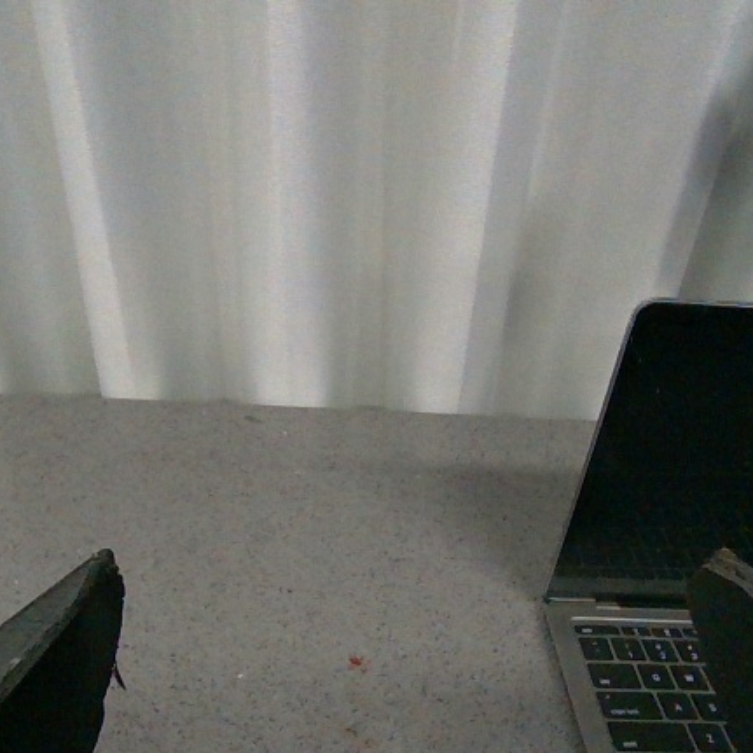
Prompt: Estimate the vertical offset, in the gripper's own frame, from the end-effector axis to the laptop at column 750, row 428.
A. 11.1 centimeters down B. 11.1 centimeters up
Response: A.

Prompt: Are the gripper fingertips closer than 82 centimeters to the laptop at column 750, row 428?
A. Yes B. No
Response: A.

